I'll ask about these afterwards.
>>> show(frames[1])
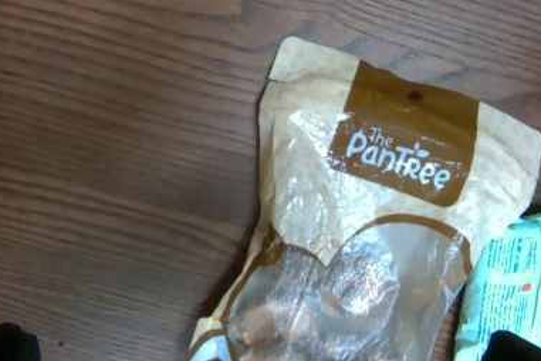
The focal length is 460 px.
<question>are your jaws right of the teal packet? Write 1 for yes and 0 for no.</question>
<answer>0</answer>
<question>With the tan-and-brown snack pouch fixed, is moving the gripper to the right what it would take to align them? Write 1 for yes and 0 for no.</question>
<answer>1</answer>
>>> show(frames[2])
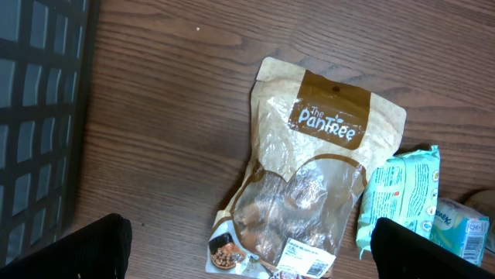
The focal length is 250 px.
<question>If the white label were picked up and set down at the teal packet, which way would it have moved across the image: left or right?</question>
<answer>Right.</answer>
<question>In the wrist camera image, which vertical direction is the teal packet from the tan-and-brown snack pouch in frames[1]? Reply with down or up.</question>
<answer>Down.</answer>
